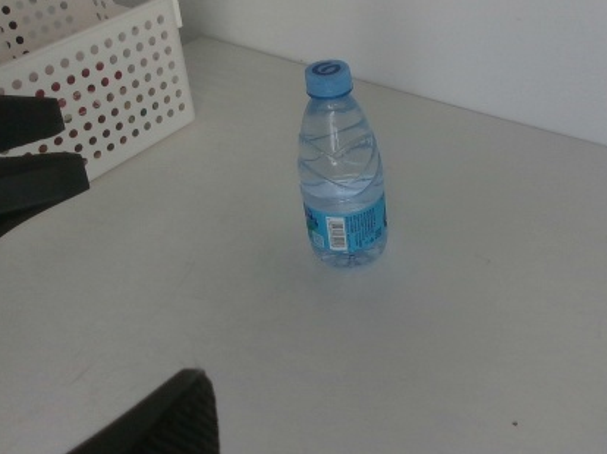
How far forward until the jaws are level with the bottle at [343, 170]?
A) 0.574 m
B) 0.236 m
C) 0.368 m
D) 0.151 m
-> C
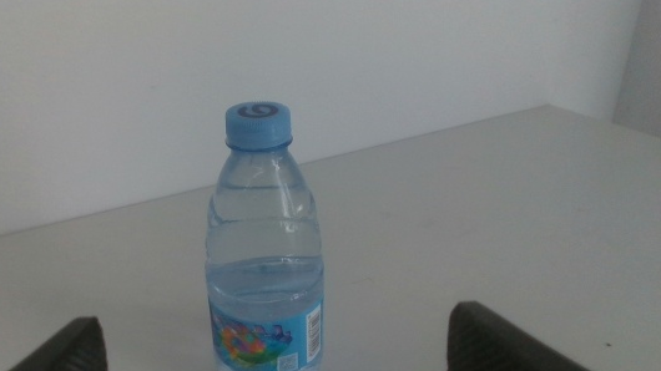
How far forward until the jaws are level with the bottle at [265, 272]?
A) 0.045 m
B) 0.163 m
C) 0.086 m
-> B
